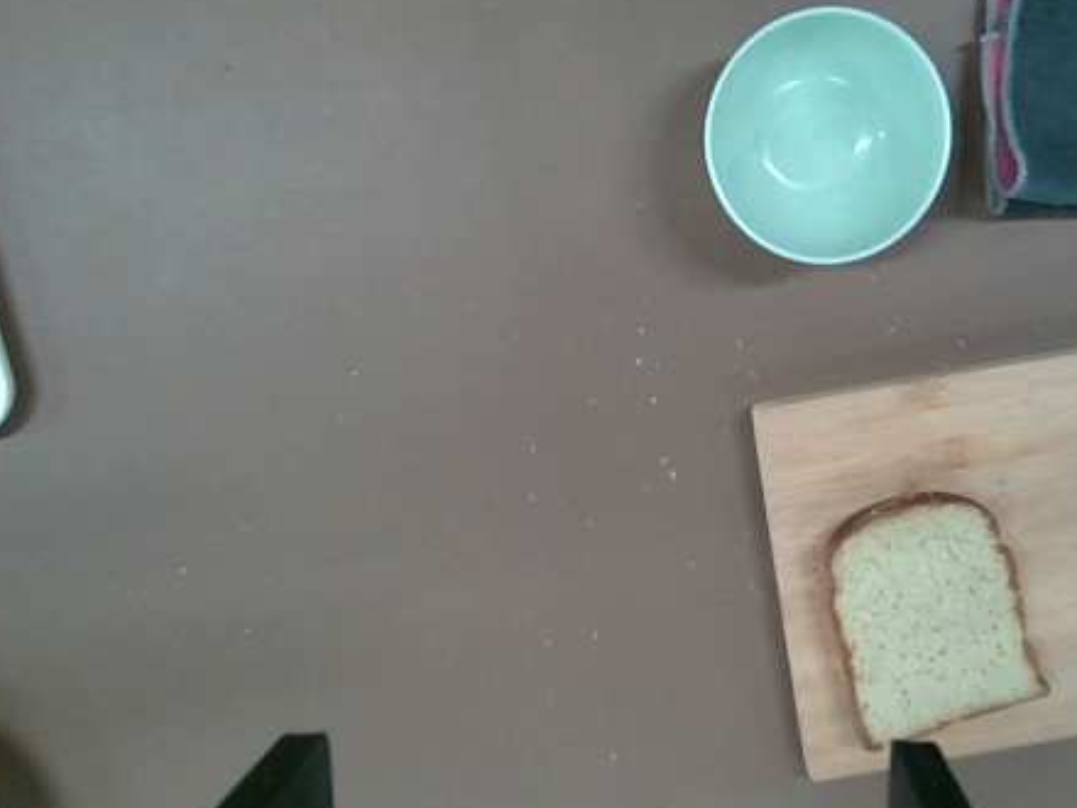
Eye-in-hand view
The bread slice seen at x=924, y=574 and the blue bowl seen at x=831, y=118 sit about 25.3 centimetres from each other.
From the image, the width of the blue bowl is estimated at 11.8 centimetres.
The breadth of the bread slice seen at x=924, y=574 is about 10.5 centimetres.
